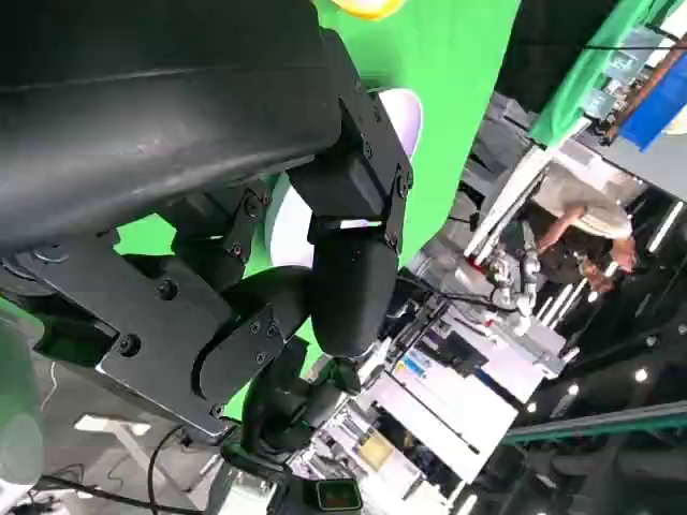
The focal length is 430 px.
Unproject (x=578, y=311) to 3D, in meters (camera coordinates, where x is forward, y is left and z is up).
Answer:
(5.100, -2.775, -0.641)

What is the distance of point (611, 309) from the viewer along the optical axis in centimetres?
506.5

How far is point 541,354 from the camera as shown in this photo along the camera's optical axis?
2.73m

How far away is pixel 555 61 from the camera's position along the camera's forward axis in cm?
87.4

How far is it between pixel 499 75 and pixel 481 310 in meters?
1.98

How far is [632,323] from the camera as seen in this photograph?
4826 millimetres

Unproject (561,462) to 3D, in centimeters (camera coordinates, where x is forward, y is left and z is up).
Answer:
(420.8, -213.8, -206.1)

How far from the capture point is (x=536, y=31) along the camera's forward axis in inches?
33.67

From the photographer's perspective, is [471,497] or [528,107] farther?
[471,497]

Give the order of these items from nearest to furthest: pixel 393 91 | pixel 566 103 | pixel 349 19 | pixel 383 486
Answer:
pixel 349 19 → pixel 393 91 → pixel 566 103 → pixel 383 486

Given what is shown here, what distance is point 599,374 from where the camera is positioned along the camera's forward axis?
15.138 ft

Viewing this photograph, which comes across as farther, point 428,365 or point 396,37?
point 428,365

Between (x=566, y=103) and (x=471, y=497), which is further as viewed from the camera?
(x=471, y=497)

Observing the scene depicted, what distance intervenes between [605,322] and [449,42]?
5.63 metres

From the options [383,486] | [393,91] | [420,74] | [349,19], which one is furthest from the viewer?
[383,486]

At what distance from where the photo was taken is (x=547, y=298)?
5042 mm

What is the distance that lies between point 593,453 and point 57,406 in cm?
437.7

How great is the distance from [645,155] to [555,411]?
4527mm

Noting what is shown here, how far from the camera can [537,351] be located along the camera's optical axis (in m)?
2.73

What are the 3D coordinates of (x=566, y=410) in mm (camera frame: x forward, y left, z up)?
(4765, -2465, -1728)

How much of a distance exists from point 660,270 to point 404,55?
5599 mm

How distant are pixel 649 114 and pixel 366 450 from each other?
1600 mm

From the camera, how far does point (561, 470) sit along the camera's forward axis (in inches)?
167.10
